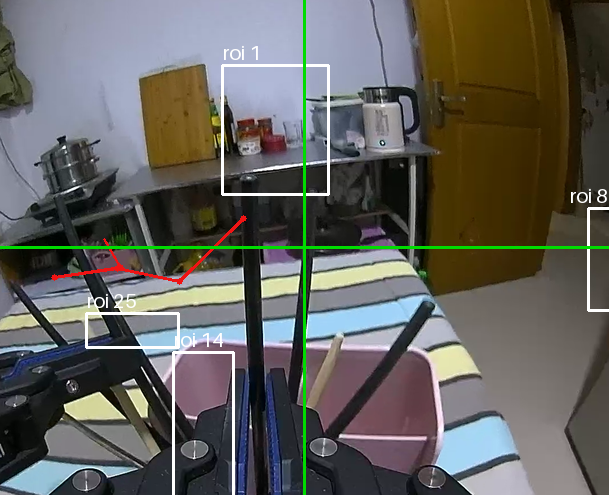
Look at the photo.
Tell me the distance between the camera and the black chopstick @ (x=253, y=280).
around 3.8 inches
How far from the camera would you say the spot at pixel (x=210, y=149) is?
around 56.4 inches
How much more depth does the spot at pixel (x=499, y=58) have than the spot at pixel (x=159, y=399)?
around 39.9 inches
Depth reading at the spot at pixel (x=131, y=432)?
around 11.0 inches
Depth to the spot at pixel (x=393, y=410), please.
around 7.7 inches
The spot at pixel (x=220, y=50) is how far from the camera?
around 52.9 inches
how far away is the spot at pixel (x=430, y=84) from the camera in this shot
around 47.1 inches
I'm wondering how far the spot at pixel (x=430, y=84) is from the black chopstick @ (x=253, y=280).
around 54.3 inches
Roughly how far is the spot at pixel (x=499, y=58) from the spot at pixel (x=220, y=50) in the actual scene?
around 47.7 inches
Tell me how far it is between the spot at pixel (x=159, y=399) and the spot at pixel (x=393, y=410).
around 5.5 inches
